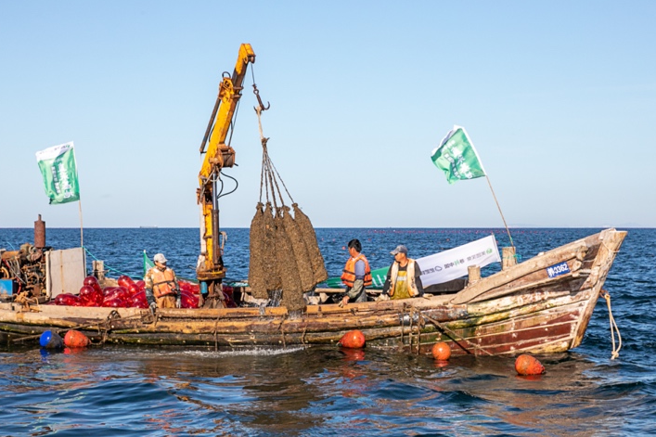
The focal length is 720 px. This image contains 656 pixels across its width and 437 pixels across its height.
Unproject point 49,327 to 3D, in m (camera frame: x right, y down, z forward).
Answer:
(-6.44, 2.54, 16.35)

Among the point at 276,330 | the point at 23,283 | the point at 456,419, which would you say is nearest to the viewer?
the point at 456,419

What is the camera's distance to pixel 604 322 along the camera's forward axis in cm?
2247

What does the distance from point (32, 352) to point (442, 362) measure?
9189mm

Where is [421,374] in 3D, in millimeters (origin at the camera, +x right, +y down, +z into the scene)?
(1759, 2935, 13627)

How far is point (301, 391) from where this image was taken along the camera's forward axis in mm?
12302

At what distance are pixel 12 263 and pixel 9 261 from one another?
0.10 metres

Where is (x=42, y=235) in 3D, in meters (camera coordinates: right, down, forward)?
(-7.50, 0.44, 18.55)

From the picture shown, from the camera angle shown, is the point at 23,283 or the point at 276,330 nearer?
the point at 276,330

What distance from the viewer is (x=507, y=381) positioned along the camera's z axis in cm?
1300

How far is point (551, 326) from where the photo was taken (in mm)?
14285

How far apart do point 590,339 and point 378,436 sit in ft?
35.1

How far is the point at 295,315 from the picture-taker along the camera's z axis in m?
15.2

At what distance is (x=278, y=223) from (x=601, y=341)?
29.6 feet

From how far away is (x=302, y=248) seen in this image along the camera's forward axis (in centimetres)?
1467

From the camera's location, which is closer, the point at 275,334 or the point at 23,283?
the point at 275,334

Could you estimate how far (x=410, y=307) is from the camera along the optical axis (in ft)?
48.7

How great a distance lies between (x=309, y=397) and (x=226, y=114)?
750 centimetres

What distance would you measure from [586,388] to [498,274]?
9.17 feet

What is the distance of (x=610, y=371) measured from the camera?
1421 cm

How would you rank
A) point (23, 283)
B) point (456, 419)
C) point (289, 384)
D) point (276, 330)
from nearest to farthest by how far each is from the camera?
1. point (456, 419)
2. point (289, 384)
3. point (276, 330)
4. point (23, 283)

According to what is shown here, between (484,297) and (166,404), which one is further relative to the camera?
(484,297)

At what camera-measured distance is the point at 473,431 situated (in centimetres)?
1012
